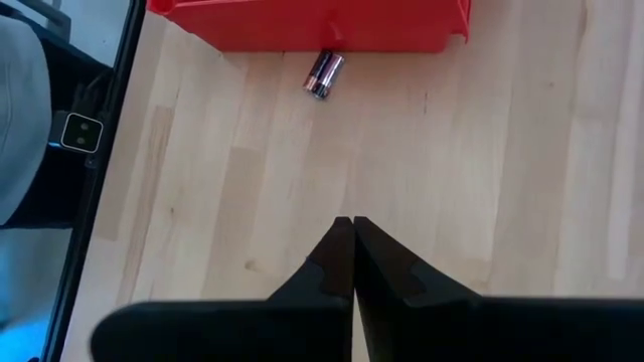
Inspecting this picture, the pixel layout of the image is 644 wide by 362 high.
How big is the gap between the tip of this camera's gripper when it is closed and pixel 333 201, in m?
0.224

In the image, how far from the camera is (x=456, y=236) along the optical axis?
0.295 m

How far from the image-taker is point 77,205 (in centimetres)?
44.2

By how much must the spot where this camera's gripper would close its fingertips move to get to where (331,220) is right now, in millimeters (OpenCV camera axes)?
(0, 22, 222)

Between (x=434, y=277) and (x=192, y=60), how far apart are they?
0.435 metres

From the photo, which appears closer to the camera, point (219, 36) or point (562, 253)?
point (562, 253)

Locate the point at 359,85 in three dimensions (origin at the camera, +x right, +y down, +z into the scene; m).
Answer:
(0.041, -0.099, 0.345)

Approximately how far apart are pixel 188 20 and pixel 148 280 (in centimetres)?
29.3

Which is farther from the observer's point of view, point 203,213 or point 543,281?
point 203,213

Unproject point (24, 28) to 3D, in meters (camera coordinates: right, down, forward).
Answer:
(-0.360, -0.184, 0.397)

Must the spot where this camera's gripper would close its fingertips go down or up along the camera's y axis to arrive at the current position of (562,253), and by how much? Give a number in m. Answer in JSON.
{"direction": "down", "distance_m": 0.043}

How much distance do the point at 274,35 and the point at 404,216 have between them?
8.85 inches

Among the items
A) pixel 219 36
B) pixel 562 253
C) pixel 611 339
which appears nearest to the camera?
pixel 611 339

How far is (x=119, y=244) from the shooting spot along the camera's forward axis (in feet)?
1.332

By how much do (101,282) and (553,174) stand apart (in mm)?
508

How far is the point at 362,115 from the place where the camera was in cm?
33.8

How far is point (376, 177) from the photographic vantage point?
324 millimetres

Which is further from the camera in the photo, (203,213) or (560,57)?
(203,213)

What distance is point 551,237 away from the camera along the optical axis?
27.3 centimetres

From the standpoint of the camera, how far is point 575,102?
11.17 inches

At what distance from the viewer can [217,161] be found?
1.255 feet

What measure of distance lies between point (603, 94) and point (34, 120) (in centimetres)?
60.5

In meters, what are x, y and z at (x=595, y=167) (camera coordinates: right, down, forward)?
(0.230, -0.011, 0.272)

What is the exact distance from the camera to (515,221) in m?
0.283

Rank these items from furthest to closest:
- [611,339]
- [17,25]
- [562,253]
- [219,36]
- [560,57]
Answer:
[17,25] > [219,36] > [560,57] > [562,253] > [611,339]

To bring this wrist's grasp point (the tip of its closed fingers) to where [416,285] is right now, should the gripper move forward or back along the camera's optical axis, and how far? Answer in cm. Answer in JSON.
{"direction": "back", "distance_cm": 4.6}

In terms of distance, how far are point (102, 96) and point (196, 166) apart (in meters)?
0.185
